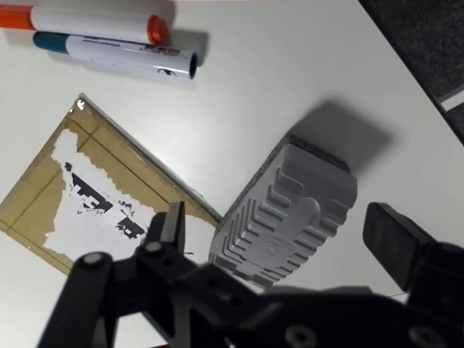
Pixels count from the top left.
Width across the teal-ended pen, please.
Approximately 1.6 cm.
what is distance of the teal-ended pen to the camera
Approximately 21.4 cm.
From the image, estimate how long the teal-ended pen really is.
Approximately 12.1 cm.
